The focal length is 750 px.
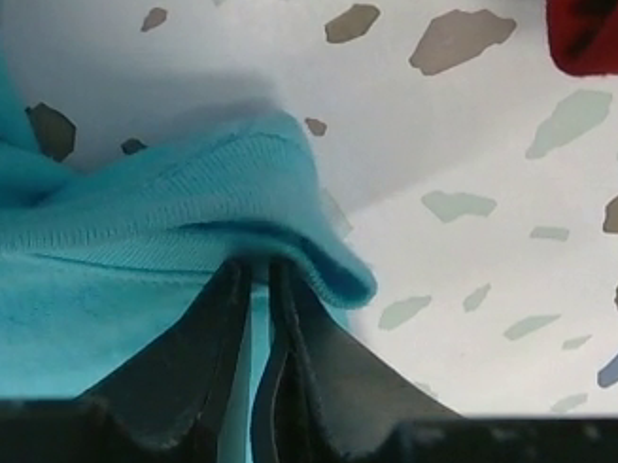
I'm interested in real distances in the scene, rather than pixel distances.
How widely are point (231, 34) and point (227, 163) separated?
0.023 m

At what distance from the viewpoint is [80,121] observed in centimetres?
13.0

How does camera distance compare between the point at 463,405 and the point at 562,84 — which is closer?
the point at 562,84

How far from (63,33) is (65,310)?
59 mm

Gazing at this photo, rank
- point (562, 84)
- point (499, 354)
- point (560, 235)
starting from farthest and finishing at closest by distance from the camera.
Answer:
point (499, 354), point (560, 235), point (562, 84)

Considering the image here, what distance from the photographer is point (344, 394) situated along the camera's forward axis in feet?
0.274

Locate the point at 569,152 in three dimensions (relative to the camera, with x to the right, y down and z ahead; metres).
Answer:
(0.057, -0.018, 0.167)

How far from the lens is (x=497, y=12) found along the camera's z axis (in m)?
0.141

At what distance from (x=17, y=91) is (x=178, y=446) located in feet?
0.280

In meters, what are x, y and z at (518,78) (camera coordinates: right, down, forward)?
(0.042, -0.031, 0.151)

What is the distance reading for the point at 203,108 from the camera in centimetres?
13.6

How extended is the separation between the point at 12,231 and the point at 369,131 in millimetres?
70

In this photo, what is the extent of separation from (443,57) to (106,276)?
79mm

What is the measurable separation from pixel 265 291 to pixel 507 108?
62 mm

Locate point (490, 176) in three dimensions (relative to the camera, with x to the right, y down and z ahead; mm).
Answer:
(39, -12, 165)

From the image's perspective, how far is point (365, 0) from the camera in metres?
0.132

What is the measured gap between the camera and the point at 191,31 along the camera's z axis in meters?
0.127

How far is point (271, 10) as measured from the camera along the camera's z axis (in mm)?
128

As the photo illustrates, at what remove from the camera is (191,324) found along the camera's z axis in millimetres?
107

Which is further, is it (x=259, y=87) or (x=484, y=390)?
(x=484, y=390)

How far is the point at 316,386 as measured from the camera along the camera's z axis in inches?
3.40

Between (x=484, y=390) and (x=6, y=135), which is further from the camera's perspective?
(x=484, y=390)

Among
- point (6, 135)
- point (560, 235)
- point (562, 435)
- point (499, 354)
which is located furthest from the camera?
point (499, 354)
